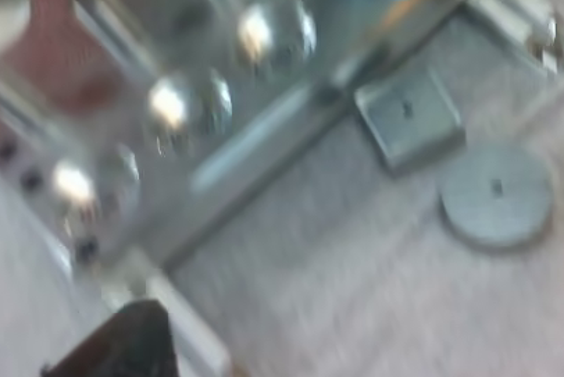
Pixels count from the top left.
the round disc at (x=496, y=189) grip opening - 1.9 inches
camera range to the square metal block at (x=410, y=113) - 15.6 inches
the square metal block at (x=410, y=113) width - 1.6 inches
